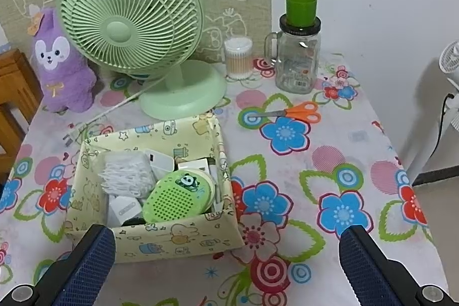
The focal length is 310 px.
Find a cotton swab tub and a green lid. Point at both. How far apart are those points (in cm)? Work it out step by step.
Cotton swab tub: pixel (239, 58), depth ~ 57.8 cm
Green lid: pixel (301, 10), depth ~ 45.2 cm
Gap in the image plane ~ 10.6 cm
Depth gap = 57.8 - 45.2 = 12.6 cm
Distance = sqrt(gap in the image plane**2 + depth gap**2) = sqrt(10.6**2 + 12.6**2) = 16.5 cm
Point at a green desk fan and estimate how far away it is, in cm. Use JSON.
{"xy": [133, 36], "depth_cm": 38.1}
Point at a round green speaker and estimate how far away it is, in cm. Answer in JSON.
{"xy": [181, 197], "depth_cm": 38.7}
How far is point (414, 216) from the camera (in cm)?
38.2
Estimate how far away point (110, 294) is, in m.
0.351
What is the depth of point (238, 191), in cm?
44.4
